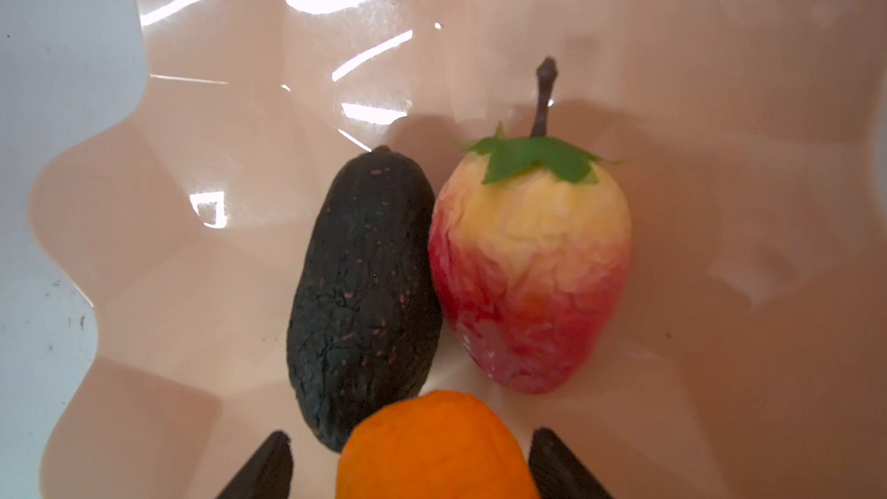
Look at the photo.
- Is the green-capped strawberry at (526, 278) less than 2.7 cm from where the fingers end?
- No.
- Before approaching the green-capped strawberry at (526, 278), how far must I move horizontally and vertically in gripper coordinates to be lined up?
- Right by 2.9 cm, then up by 4.1 cm.
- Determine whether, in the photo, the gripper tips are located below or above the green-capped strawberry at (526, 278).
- Below.
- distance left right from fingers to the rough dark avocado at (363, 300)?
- Left by 1.1 cm.
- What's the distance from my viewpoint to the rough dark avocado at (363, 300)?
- 10.8 cm.
